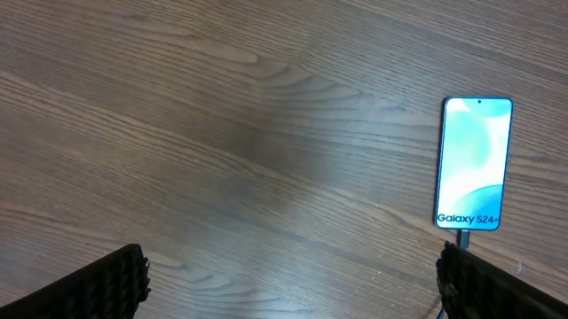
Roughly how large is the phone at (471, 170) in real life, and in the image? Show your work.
Physical size ~ 15.5 cm
Endpoints: (465, 228), (479, 97)
Apparent size = sqrt((479 - 465)**2 + (228 - 97)**2) = 132 px
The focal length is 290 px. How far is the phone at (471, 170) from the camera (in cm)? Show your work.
Depth = focal length * physical size / apparent size = 290 * 15.5 / 132 = 34.1 cm
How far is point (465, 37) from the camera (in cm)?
32.8
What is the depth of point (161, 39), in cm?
35.0
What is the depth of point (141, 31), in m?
0.350
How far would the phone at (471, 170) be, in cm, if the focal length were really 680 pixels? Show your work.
Depth = focal length * physical size / apparent size = 680 * 15.5 / 132 = 79.8 cm
